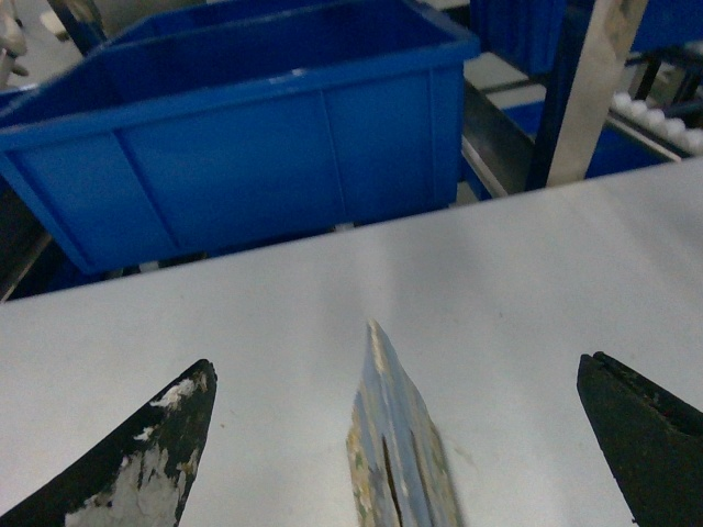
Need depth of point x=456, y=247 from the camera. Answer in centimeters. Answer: around 39 cm
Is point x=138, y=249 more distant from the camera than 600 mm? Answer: no
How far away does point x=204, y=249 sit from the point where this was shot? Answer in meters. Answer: around 0.49 m
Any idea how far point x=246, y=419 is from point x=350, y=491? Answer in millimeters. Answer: around 90 mm
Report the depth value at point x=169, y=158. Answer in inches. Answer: around 16 in
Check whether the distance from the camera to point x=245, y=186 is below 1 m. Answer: yes
